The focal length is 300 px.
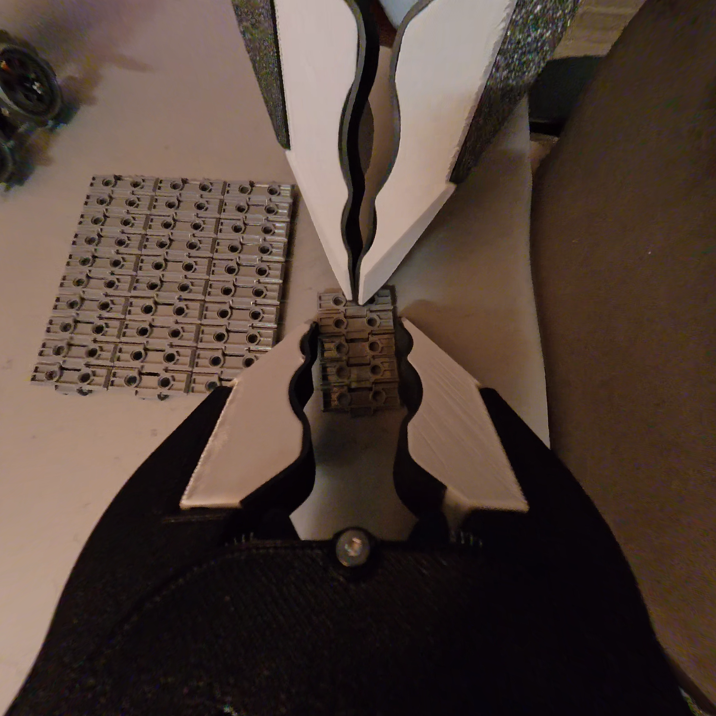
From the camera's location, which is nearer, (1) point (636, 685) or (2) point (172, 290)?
(1) point (636, 685)

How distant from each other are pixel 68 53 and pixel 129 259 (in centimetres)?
17.1

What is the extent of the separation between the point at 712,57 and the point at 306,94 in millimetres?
170

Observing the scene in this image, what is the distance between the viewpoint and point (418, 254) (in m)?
0.164

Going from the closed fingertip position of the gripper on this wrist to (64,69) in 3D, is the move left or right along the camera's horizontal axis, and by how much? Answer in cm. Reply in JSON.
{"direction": "left", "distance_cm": 19.1}

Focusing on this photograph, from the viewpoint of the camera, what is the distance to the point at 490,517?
2.41 inches

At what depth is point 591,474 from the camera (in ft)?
0.430

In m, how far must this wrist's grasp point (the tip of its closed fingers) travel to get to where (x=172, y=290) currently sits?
0.097

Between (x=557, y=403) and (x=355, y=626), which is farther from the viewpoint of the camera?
(x=557, y=403)

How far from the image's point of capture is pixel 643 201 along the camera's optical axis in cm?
13.5

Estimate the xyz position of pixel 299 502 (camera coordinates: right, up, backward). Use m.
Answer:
(-0.015, -0.036, -0.074)

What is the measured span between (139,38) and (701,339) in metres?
0.359

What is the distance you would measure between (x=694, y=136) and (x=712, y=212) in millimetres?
36

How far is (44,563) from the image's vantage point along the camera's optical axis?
0.434ft

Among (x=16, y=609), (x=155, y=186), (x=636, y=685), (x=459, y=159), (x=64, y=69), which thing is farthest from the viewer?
(x=64, y=69)

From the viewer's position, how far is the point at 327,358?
14.6cm

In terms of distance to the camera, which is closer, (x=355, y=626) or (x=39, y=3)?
(x=355, y=626)

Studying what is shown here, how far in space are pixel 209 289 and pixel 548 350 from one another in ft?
0.569

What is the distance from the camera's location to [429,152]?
9.2 centimetres

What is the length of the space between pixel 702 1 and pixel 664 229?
9.7cm

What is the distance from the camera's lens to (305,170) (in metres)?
0.107

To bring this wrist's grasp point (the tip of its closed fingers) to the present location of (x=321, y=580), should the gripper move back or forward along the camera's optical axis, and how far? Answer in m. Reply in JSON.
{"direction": "back", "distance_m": 0.105}

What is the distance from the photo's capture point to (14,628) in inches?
5.00

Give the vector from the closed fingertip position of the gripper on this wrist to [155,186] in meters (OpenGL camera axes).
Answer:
(-0.113, 0.081, -0.015)

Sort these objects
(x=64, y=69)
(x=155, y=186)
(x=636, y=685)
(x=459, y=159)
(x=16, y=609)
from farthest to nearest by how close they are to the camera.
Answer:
(x=64, y=69)
(x=155, y=186)
(x=16, y=609)
(x=459, y=159)
(x=636, y=685)

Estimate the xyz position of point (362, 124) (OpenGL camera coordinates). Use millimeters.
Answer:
(2, 97, -124)

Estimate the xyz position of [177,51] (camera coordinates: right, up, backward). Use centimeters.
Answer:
(-11.9, 20.2, -19.8)
